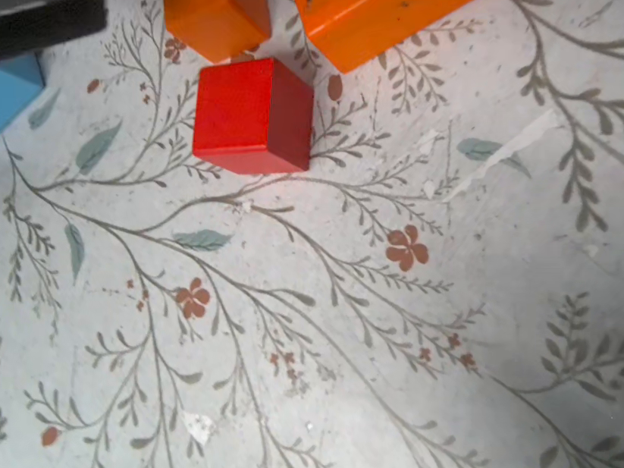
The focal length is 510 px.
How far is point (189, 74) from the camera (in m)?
0.219
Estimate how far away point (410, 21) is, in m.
0.170
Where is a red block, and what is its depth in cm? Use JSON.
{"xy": [252, 106], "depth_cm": 16.6}
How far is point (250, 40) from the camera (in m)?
0.201
